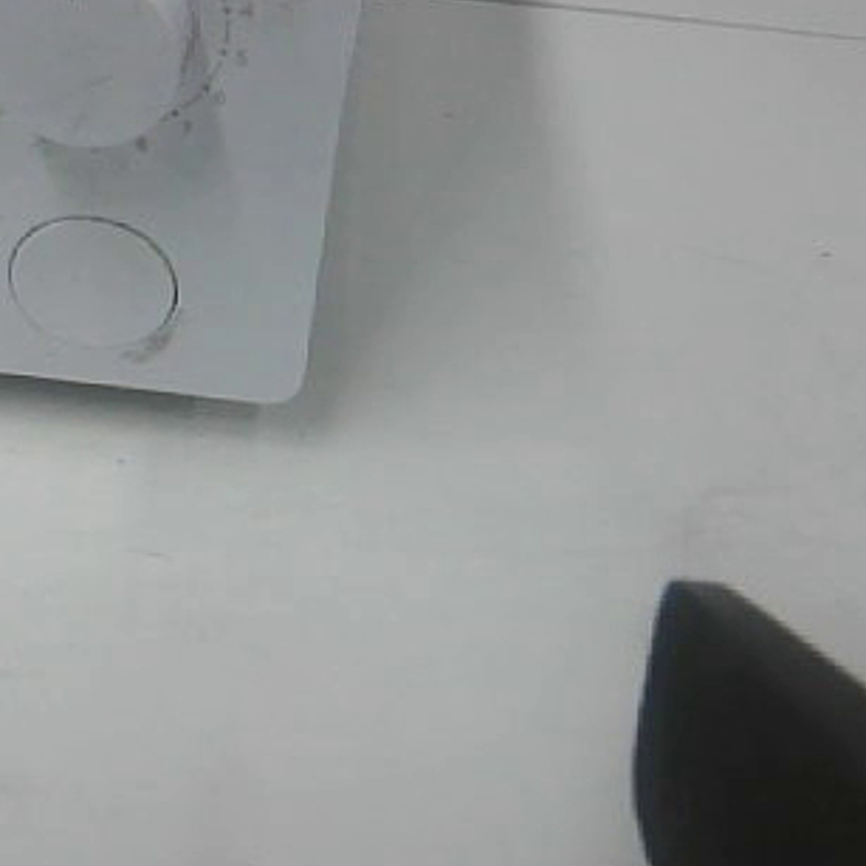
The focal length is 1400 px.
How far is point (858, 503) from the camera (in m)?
0.331
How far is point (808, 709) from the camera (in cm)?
9.4
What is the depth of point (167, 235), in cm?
28.8
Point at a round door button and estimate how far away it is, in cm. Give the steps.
Position in the image: (94, 289)
Edges: (10, 268), (176, 301)
Size in pixels = √((176 - 10)² + (301 - 268)²) = 169 px
Physical size ≈ 3.6 cm
Depth = focal length × physical size / size in pixels = 1400 × 3.6 / 169 = 29.8 cm
